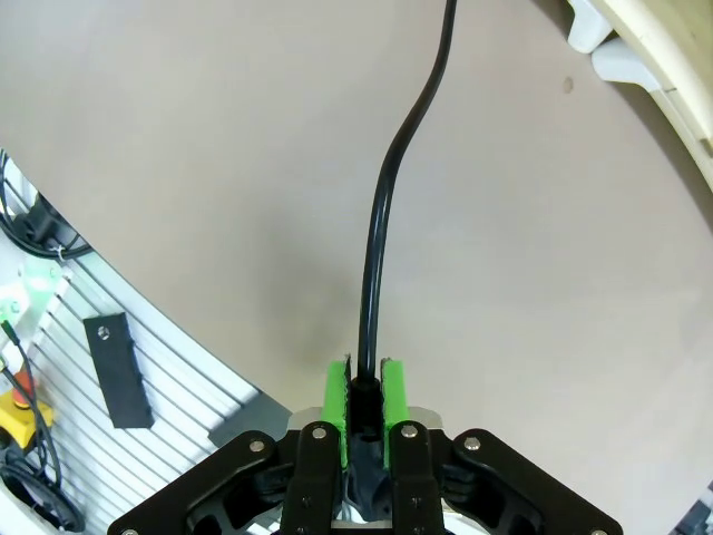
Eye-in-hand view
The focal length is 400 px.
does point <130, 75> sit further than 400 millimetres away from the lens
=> Nope.
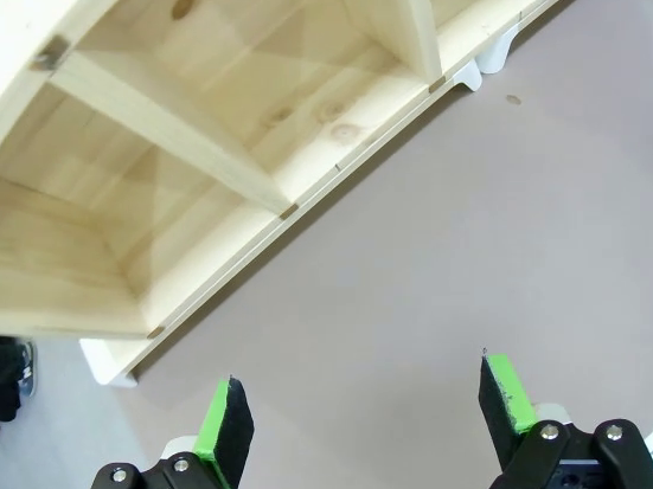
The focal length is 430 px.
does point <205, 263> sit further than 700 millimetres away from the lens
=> Nope.
